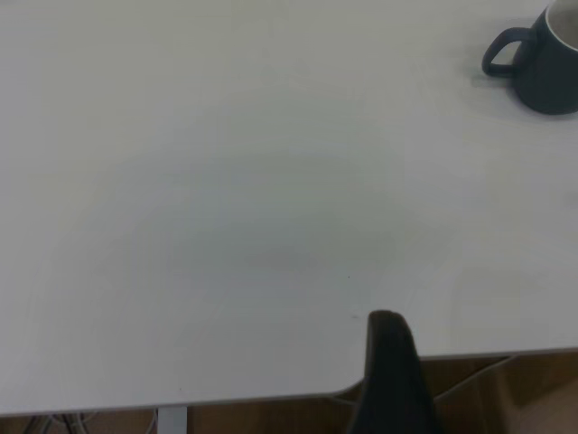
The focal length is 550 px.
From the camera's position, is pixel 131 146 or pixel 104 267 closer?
pixel 104 267

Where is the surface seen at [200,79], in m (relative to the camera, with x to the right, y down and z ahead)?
(-0.099, -0.152, 0.584)

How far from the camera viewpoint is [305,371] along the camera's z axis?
0.46 m

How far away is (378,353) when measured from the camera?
105 mm

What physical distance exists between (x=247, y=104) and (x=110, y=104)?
0.14 m

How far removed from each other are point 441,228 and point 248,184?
0.608 feet

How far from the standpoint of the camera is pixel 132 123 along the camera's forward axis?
0.56 metres

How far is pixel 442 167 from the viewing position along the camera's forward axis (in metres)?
0.54

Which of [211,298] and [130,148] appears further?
[130,148]

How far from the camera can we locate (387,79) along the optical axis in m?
0.59

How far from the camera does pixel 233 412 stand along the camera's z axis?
1.21 meters

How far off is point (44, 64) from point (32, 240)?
8.05 inches

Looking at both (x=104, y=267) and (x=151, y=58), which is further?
(x=151, y=58)

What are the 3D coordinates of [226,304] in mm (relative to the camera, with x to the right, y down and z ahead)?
(-60, 70, 480)

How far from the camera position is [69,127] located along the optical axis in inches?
21.89

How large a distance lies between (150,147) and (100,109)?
0.231ft

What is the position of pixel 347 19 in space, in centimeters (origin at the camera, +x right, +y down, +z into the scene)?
(5.8, -22.8, 62.2)

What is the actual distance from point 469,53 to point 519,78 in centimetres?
6.8

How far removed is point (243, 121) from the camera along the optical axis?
1.844 feet

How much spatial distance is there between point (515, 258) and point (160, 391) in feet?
1.08

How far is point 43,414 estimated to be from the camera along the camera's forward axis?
1.461ft
